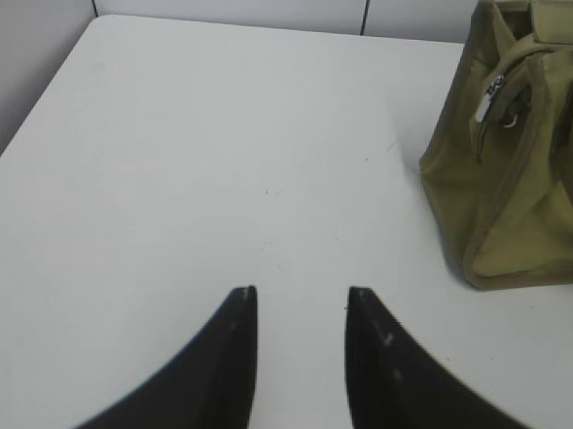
the bag at (511, 163) distance (gripper tips): 31.5 cm
